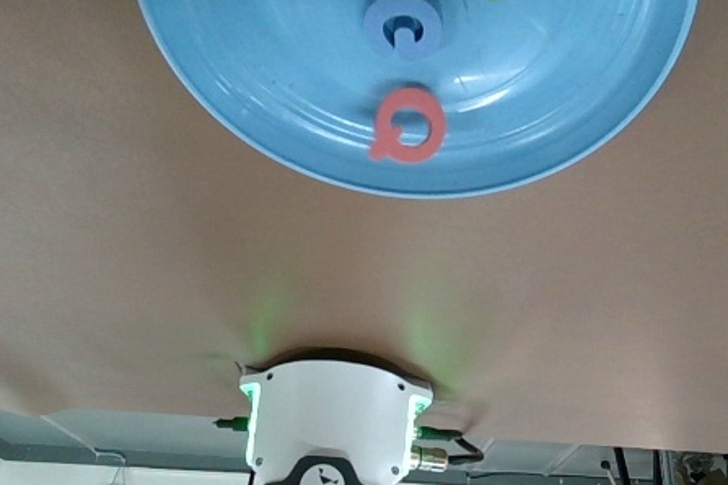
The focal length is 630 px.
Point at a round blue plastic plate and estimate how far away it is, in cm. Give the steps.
Location: (256, 2)
Endpoints: (166, 56), (676, 56)
Apparent span = 676 - 166 = 510 px
Physical span ~ 19.3 cm
Distance = focal length * physical span / apparent span = 630 * 19.3 / 510 = 23.8 cm
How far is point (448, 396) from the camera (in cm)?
65.2
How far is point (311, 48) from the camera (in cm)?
26.0
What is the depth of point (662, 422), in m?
0.702
